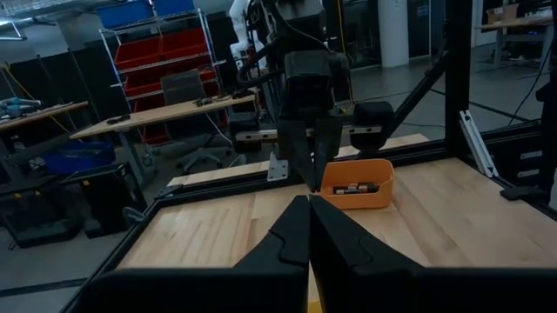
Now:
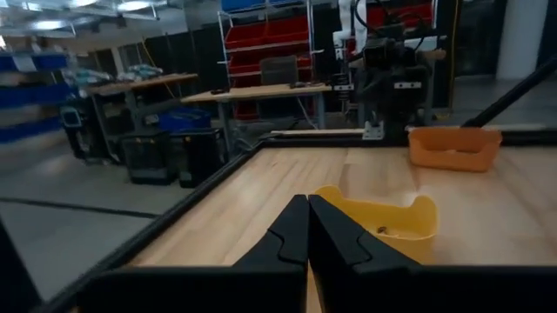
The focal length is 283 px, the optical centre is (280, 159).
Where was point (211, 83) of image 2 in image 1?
[108, 109]
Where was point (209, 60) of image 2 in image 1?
[100, 84]
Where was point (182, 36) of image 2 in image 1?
[61, 57]
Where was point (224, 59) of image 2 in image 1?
[118, 81]
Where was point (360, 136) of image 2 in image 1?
[265, 176]
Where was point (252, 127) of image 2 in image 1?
[166, 149]
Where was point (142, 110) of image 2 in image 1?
[18, 156]
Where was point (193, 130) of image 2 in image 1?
[91, 171]
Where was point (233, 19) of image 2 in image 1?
[121, 35]
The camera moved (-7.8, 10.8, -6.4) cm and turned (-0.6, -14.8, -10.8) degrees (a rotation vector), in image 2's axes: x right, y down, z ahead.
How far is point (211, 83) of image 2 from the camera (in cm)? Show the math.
Match in image 1: (108, 109)
Lens distortion: small
Corrected for the turn = (108, 109) rotated by (0.6, 14.8, 10.8) degrees = (206, 90)
Parallax in y = 90 − 83 = 7 px, too small to triangulate
Estimated depth ≈ 419.7 cm
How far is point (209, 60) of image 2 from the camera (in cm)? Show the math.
Match in image 1: (100, 84)
Lens distortion: small
Corrected for the turn = (100, 84) rotated by (0.6, 14.8, 10.8) degrees = (204, 67)
Parallax in y = 67 − 60 = 7 px, too small to triangulate
Estimated depth ≈ 415.2 cm
